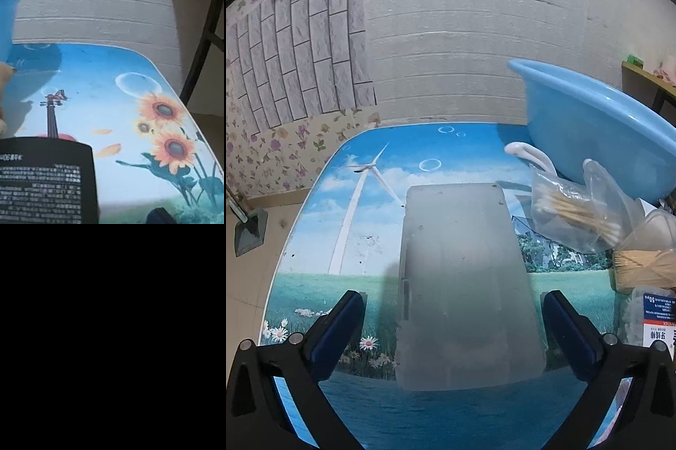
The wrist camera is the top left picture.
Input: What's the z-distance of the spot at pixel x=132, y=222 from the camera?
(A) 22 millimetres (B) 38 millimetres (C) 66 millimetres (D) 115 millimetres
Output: D
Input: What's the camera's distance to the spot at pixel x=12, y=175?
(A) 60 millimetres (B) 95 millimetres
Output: B
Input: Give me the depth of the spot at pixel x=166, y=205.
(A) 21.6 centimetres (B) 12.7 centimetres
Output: B
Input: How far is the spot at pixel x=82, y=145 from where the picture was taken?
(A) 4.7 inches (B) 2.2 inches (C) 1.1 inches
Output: A
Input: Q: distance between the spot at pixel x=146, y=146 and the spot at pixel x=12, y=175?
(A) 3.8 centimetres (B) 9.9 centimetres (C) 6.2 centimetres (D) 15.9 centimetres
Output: B
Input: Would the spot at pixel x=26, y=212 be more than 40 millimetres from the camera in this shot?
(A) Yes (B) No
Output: A
